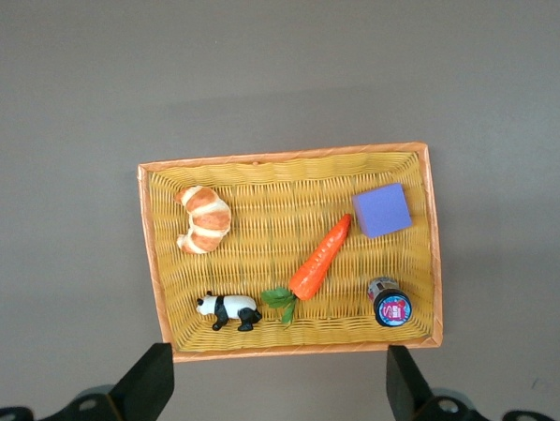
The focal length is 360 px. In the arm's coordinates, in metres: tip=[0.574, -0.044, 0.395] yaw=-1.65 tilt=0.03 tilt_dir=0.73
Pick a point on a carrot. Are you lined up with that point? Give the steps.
Carrot: at (306, 280)
Spot straight below the gripper: (303, 253)
Error right in the picture: about 0.006 m
Error up in the picture: about -0.035 m
Picture right, in the arm's axes = (cos(yaw), sin(yaw)) = (cos(-1.65), sin(-1.65)) = (-0.079, -0.997)
Picture up, in the arm's axes = (-sin(yaw), cos(yaw)) = (0.997, -0.079)
Move = error right * picture right + error up * picture up = 0.006 * (-0.079, -0.997) + (-0.035) * (0.997, -0.079) = (-0.035, -0.003) m
Goal = tip + move = (0.574, -0.044) + (-0.035, -0.003) = (0.539, -0.047) m
Distance to move = sqrt((-0.035)^2 + (-0.003)^2) = 0.035 m
Lined up (within 0.02 m)? 0.035 >= 0.02, so no
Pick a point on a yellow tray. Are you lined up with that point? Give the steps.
Yellow tray: at (286, 197)
Spot straight below the gripper: (303, 253)
Error right in the picture: about -0.024 m
Error up in the picture: about 0.085 m
Picture right, in the arm's axes = (cos(yaw), sin(yaw)) = (cos(-1.65), sin(-1.65)) = (-0.079, -0.997)
Picture up, in the arm's axes = (-sin(yaw), cos(yaw)) = (0.997, -0.079)
Move = error right * picture right + error up * picture up = -0.024 * (-0.079, -0.997) + 0.085 * (0.997, -0.079) = (0.087, 0.017) m
Goal = tip + move = (0.574, -0.044) + (0.087, 0.017) = (0.661, -0.027) m
Distance to move = sqrt(0.087^2 + 0.017^2) = 0.089 m
Lined up (within 0.02 m)? 0.089 >= 0.02, so no
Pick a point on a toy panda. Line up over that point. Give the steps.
Toy panda: at (228, 307)
Spot straight below the gripper: (303, 253)
Error right in the picture: about -0.110 m
Error up in the picture: about -0.074 m
Picture right, in the arm's axes = (cos(yaw), sin(yaw)) = (cos(-1.65), sin(-1.65)) = (-0.079, -0.997)
Picture up, in the arm's axes = (-sin(yaw), cos(yaw)) = (0.997, -0.079)
Move = error right * picture right + error up * picture up = -0.110 * (-0.079, -0.997) + (-0.074) * (0.997, -0.079) = (-0.065, 0.116) m
Goal = tip + move = (0.574, -0.044) + (-0.065, 0.116) = (0.509, 0.072) m
Distance to move = sqrt((-0.065)^2 + 0.116^2) = 0.133 m
Already lined up (within 0.02 m)? 0.133 >= 0.02, so no
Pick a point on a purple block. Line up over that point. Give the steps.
Purple block: at (381, 208)
Spot straight below the gripper: (303, 253)
Error right in the picture: about 0.108 m
Error up in the picture: about 0.067 m
Picture right, in the arm's axes = (cos(yaw), sin(yaw)) = (cos(-1.65), sin(-1.65)) = (-0.079, -0.997)
Picture up, in the arm's axes = (-sin(yaw), cos(yaw)) = (0.997, -0.079)
Move = error right * picture right + error up * picture up = 0.108 * (-0.079, -0.997) + 0.067 * (0.997, -0.079) = (0.058, -0.113) m
Goal = tip + move = (0.574, -0.044) + (0.058, -0.113) = (0.632, -0.157) m
Distance to move = sqrt(0.058^2 + (-0.113)^2) = 0.127 m
Already lined up (within 0.02 m)? 0.127 >= 0.02, so no
